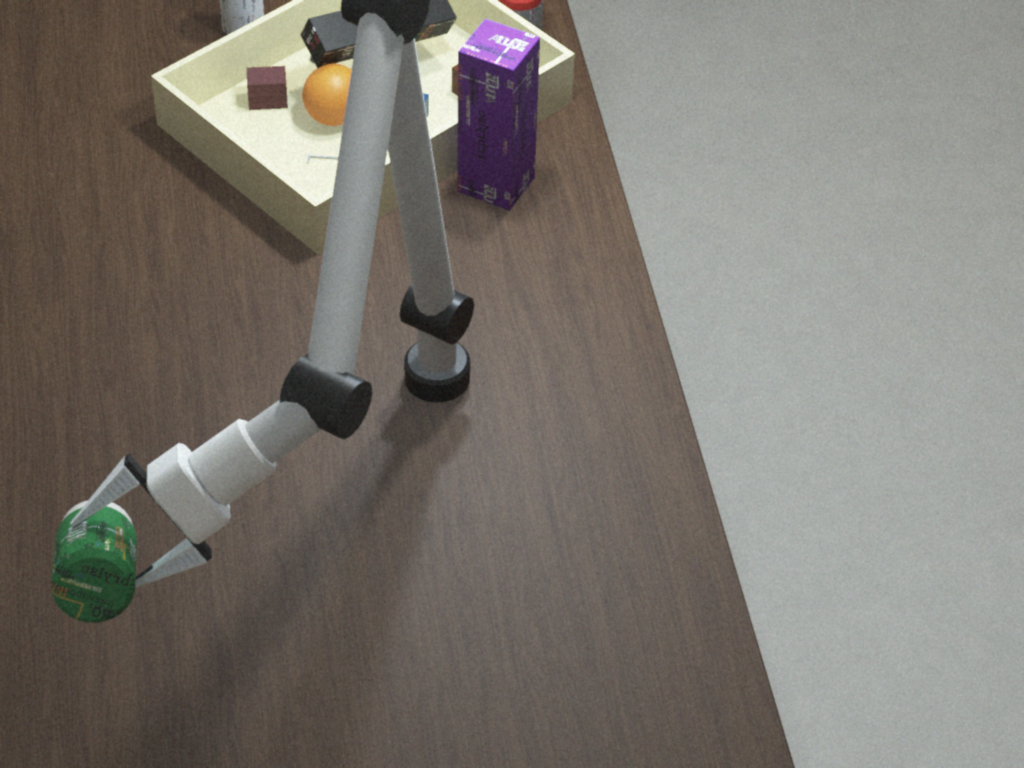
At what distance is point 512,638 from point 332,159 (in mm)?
724

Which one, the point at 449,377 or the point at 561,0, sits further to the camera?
the point at 561,0

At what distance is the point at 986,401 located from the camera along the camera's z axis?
141.57 inches

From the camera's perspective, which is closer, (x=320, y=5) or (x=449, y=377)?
(x=449, y=377)

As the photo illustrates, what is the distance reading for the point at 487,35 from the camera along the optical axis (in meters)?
2.556

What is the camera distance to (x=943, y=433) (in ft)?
11.642

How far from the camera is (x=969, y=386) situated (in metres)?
3.617

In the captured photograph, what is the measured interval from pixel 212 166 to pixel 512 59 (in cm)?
40.6

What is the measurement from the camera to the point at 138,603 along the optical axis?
7.468 feet

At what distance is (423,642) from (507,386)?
0.351 m

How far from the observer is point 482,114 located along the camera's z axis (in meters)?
2.586

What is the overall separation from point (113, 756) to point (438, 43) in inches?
42.88

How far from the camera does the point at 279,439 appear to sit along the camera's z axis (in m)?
1.939

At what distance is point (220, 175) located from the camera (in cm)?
270.2

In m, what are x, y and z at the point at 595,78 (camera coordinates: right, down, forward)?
(0.148, -0.543, 4.106)

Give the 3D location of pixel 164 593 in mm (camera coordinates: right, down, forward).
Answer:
(-344, 207, 2285)
